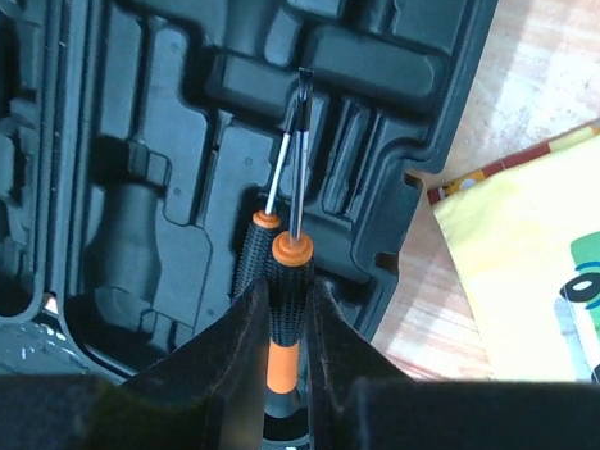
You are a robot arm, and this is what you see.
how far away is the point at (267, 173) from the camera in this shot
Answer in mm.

Looks like 195 millimetres.

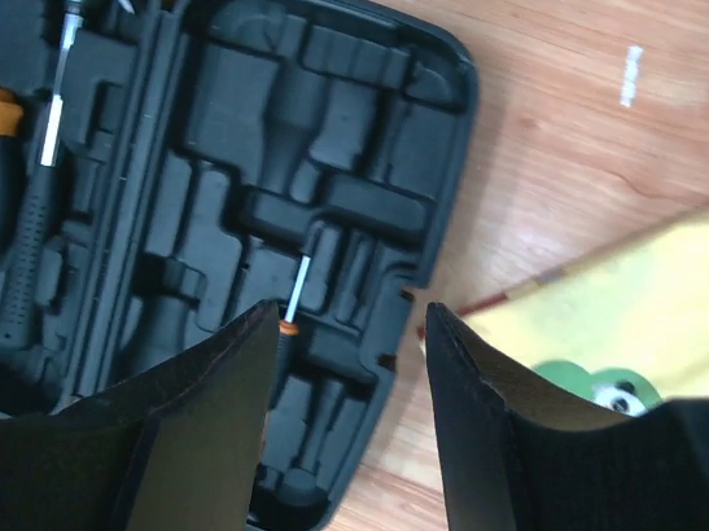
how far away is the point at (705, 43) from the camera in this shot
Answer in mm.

Looks like 209 millimetres.

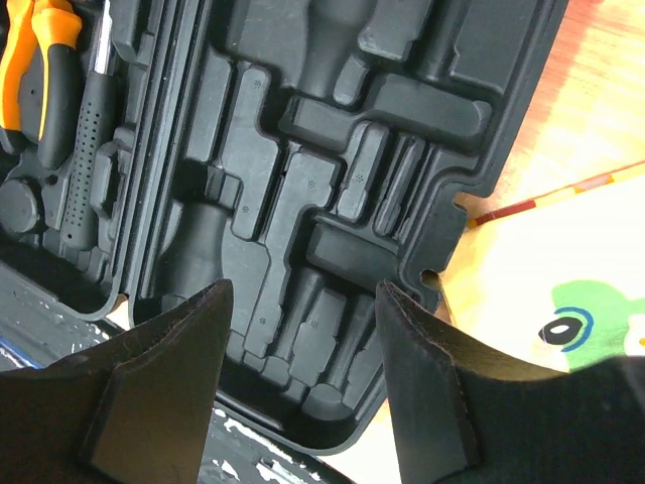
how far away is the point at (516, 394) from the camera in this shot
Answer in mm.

Looks like 46 millimetres.

